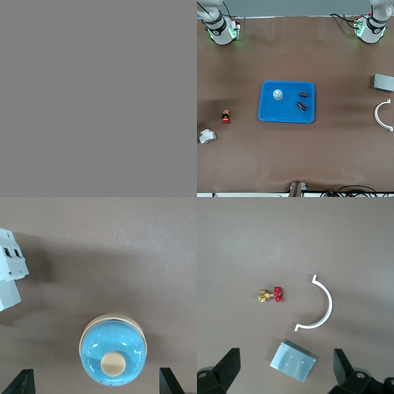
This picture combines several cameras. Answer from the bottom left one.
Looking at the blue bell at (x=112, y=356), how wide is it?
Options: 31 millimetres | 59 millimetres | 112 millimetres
59 millimetres
